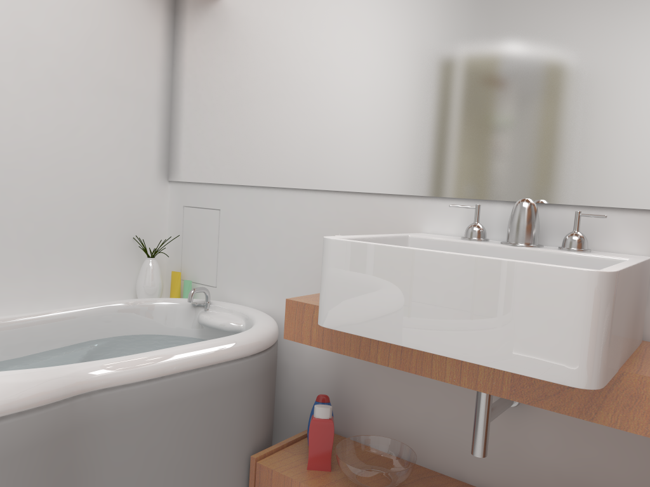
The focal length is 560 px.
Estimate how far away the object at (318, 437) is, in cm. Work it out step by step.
Edges: (323, 404), (317, 470)
Real span ≈ 21.1 cm
Span in the image = √((323 - 317)² + (470 - 404)²) = 66 px
Depth = focal length · real span / span in the image = 560 · 21.1 / 66 = 179.0 cm
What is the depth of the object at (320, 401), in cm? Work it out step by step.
Edges: (326, 394), (308, 445)
Real span ≈ 18.2 cm
Span in the image = √((326 - 308)² + (445 - 394)²) = 54 px
Depth = focal length · real span / span in the image = 560 · 18.2 / 54 = 188.7 cm
